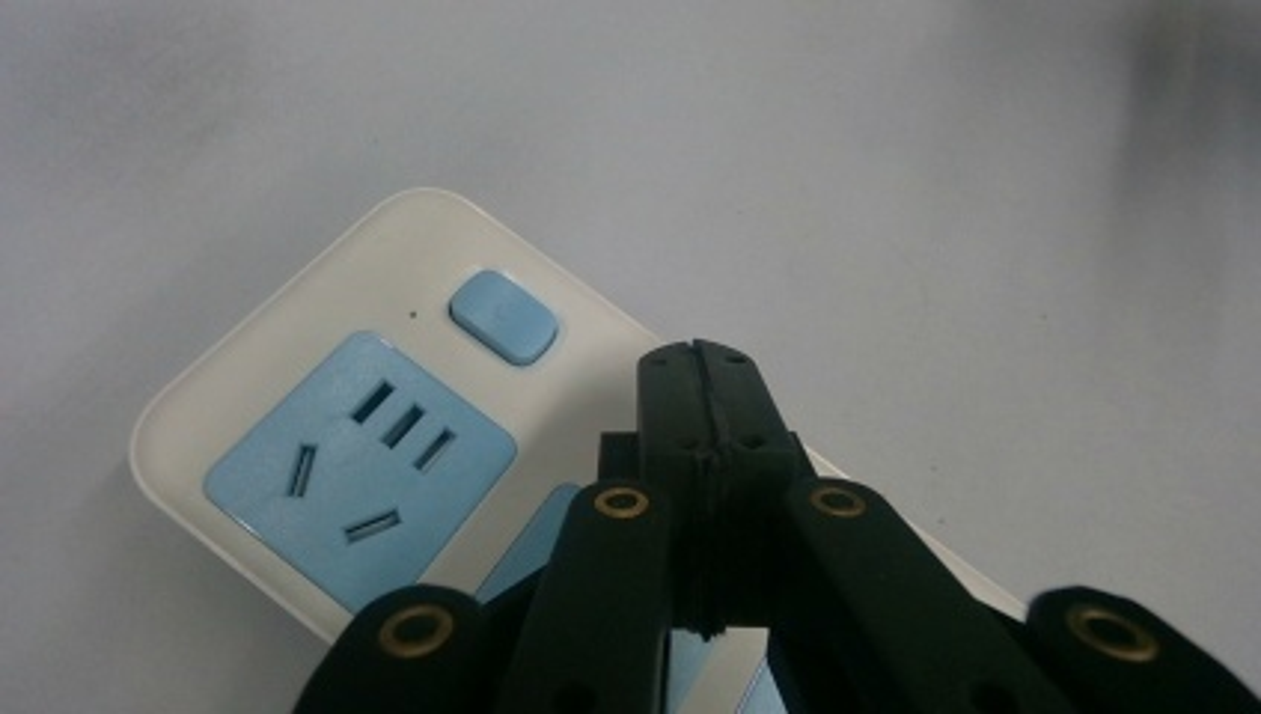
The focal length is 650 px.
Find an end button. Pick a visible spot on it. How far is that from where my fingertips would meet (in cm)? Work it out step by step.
Where the fingertips would meet: pixel (685, 400), depth ≈ 11.4 cm
End button: pixel (501, 313), depth ≈ 11.5 cm
Ahead = object depth − fingertip depth = 11.5 − 11.4 = 0.1 cm
Right of the fingertips ≈ -3.3 cm
Down from the fingertips ≈ -1.5 cm
Total distance = √(ahead² + right² + down²) = √(0.1² + (-3.3)² + (-1.5)²) = 3.6 cm
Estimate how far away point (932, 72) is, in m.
0.209
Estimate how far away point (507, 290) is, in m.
0.117
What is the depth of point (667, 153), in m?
0.175
